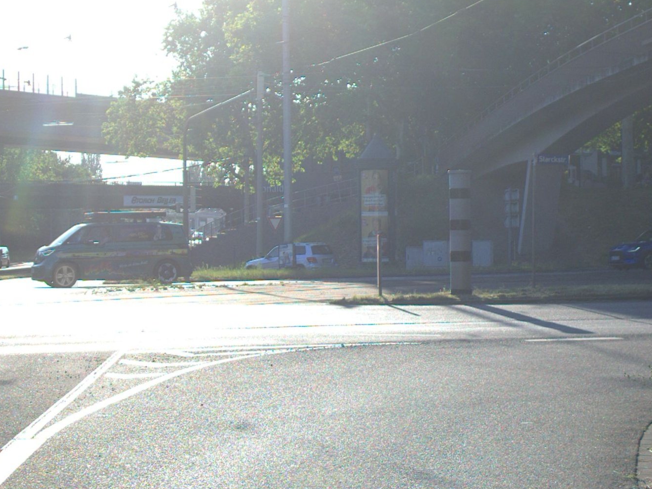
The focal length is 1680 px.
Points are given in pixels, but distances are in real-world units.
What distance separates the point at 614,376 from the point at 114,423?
6.45 meters

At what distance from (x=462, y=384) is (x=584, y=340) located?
22.0ft

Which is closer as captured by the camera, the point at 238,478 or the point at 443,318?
the point at 238,478

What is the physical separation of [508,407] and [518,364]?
4.19 m

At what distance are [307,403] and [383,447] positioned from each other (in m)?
2.98

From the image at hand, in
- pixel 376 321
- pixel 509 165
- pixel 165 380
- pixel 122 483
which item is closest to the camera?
pixel 122 483

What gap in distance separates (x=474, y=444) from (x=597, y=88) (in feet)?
158

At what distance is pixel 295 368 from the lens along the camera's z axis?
711 inches

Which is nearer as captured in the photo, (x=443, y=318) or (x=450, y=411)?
(x=450, y=411)

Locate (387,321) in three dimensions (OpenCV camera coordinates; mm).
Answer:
(960, 1208, 26393)

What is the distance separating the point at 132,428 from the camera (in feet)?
41.9

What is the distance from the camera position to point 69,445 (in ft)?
38.3

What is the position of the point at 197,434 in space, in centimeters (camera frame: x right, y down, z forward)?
(-95, 139, 1237)

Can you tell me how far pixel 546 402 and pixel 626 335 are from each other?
8.88 m

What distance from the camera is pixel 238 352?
20.0 meters

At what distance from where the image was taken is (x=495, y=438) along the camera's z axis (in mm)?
12466

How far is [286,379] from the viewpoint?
1680cm

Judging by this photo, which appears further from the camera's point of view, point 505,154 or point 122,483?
point 505,154

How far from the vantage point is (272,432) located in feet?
41.4

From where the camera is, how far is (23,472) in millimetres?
10446

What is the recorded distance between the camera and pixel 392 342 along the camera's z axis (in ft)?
72.7

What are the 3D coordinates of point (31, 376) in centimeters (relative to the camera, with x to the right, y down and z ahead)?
(-303, 135, 1723)

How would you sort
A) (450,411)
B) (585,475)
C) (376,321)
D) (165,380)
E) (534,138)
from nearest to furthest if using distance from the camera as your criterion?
(585,475)
(450,411)
(165,380)
(376,321)
(534,138)
